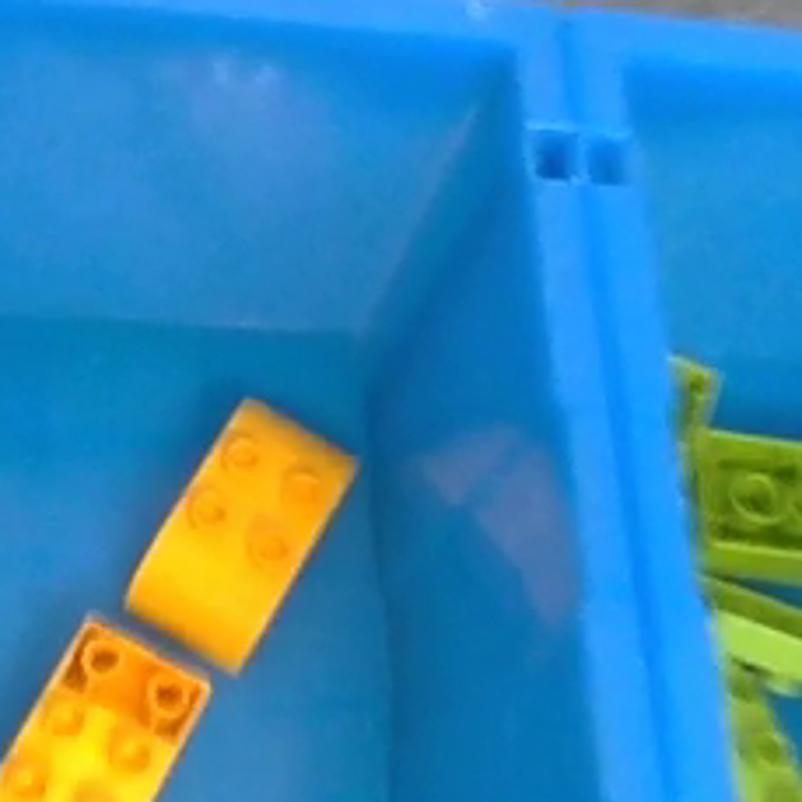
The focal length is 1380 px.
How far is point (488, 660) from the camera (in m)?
0.268
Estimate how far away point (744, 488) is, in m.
0.343
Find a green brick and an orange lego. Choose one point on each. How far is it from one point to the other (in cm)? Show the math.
Green brick: pixel (796, 513), depth ≈ 34.3 cm
Orange lego: pixel (222, 565), depth ≈ 31.6 cm
Difference across the image ≈ 14.4 cm
Depth difference = 34.3 − 31.6 = 2.7 cm
Distance = √(difference across the image² + depth difference²) = √(14.4² + 2.7²) = 14.7 cm
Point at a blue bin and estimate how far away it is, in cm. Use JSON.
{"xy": [68, 208], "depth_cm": 30.8}
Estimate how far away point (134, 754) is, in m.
0.296
